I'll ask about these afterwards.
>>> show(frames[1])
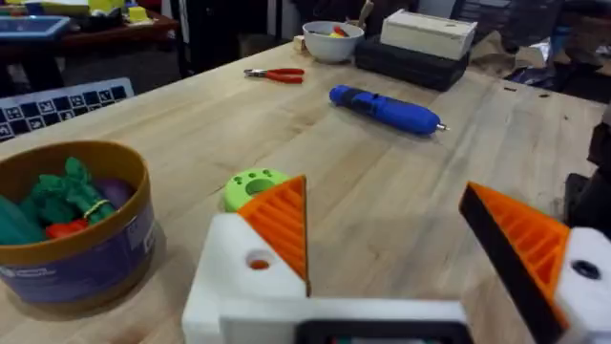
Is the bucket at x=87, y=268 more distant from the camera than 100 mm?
yes
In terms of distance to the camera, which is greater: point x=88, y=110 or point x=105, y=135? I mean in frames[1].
Point x=88, y=110 is farther.
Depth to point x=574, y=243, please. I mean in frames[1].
Its depth is about 152 mm.
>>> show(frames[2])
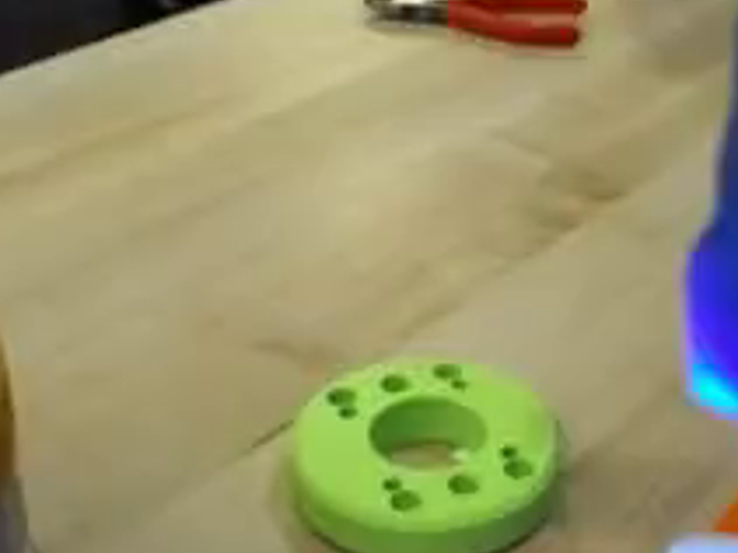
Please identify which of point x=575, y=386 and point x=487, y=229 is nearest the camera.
Point x=575, y=386 is the nearer one.
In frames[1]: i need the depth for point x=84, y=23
1298 mm, roughly.
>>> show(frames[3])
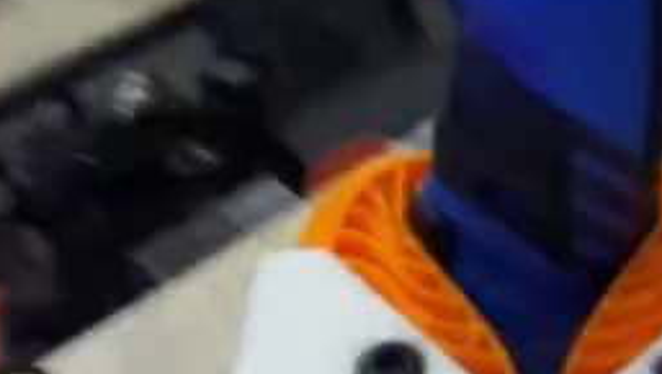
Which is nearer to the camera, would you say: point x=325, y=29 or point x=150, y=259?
I'd say point x=150, y=259.
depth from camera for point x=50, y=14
It's about 2446 mm away.
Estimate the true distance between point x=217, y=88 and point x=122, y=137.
Roughly 640 mm.
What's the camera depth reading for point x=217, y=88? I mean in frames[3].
1986 mm.
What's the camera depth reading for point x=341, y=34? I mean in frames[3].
2117 mm or so.
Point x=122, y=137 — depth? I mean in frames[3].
Depth: 2550 mm.
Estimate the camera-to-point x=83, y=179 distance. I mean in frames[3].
Point x=83, y=179 sits about 2612 mm away.
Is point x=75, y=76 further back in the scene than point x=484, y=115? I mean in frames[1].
yes
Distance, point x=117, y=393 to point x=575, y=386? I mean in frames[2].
Roughly 164 mm.
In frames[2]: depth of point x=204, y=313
Approximately 517 mm.
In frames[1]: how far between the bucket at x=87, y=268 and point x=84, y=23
roughly 1380 mm
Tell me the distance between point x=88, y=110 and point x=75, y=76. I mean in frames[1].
About 1943 mm apart.
